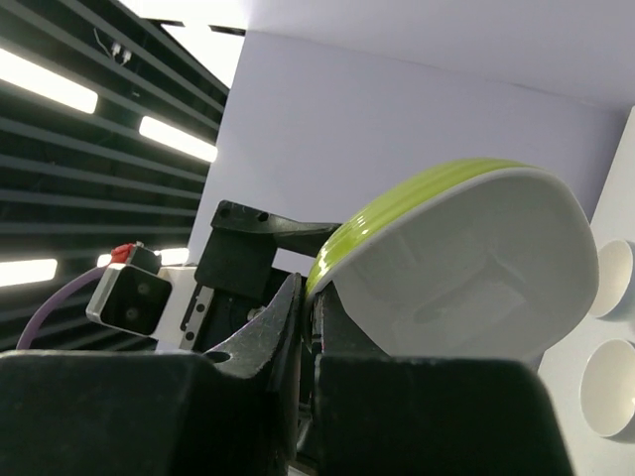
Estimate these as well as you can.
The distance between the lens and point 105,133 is 222.1 cm.
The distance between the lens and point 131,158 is 244.5 cm.
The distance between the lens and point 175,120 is 259.0 cm.
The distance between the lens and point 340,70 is 90.9 cm.
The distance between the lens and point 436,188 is 11.6 cm.
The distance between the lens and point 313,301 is 11.8 cm.
